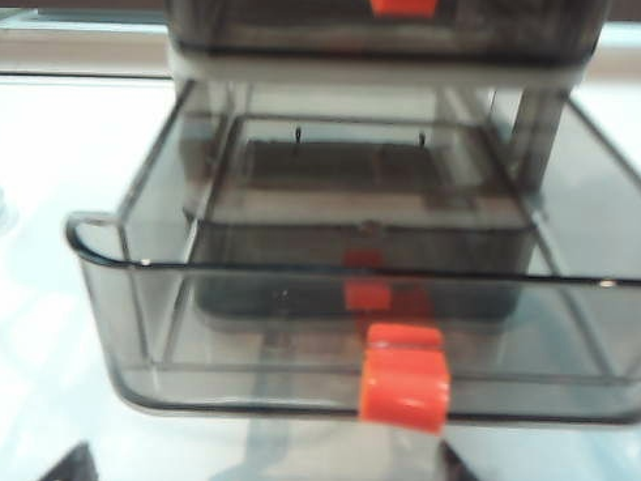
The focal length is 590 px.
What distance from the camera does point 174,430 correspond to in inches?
7.84

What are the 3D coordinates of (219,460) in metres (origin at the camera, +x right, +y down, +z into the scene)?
(-0.032, 0.070, 0.190)

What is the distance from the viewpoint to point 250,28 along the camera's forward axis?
17.9 centimetres

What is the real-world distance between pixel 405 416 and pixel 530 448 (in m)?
0.112

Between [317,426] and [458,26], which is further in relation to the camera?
[317,426]

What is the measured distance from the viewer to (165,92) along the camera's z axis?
483 millimetres

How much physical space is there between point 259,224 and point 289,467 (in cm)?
8.4

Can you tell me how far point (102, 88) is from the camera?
0.484 meters

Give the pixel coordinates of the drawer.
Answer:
(404, 387)

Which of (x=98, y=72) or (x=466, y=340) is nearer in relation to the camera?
(x=466, y=340)

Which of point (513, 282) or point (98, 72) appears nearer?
point (513, 282)

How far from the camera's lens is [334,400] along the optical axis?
0.129 m

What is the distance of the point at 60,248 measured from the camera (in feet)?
0.938

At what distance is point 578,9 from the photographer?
0.175 meters

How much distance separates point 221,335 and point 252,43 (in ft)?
0.328

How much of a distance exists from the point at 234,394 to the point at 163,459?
76mm

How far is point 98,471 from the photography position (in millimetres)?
185

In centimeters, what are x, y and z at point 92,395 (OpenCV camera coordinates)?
(-8.0, 5.4, 21.0)
